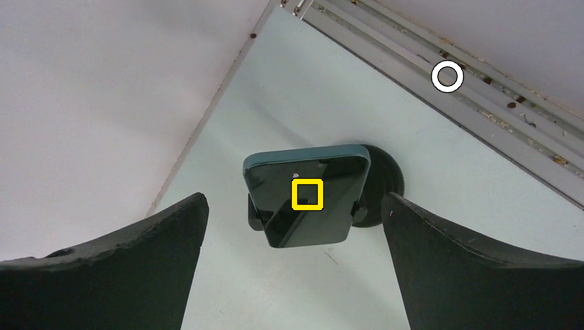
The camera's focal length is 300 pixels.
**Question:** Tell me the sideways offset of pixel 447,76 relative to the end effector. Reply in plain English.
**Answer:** The lateral offset of pixel 447,76 from the gripper fingertips is 0.197 m right.

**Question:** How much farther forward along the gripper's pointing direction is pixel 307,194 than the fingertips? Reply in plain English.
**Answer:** Ignoring sideways offset, pixel 307,194 is ahead of the fingertips along the approach axis by 0.025 m.

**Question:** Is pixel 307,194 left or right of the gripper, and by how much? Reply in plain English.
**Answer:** The lateral offset of pixel 307,194 from the gripper fingertips is 0.009 m right.

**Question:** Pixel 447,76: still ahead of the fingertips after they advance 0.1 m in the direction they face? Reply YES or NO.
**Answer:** YES

